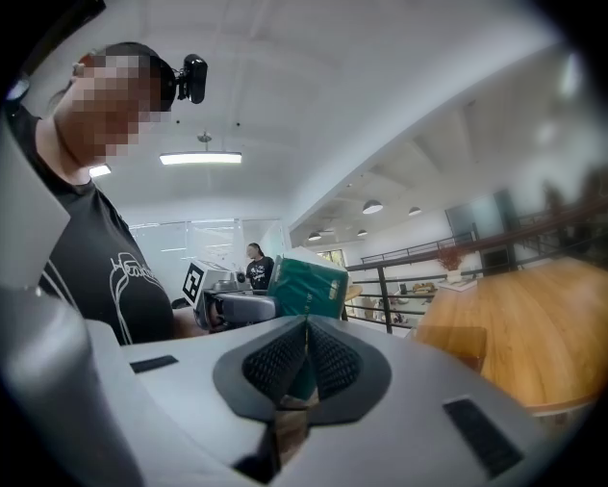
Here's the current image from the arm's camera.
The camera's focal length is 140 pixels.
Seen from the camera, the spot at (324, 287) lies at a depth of 0.15 meters.
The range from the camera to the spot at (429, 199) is 5.05 meters.
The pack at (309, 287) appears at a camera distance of 0.15 meters.
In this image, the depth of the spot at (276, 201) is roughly 3.60 meters.
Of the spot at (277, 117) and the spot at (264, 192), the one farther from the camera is the spot at (264, 192).
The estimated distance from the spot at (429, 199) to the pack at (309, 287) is 7.63 meters.
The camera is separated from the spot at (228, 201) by 3.08 meters.
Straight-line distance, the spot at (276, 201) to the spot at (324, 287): 3.70 meters.
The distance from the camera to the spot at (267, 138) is 2.55 meters.
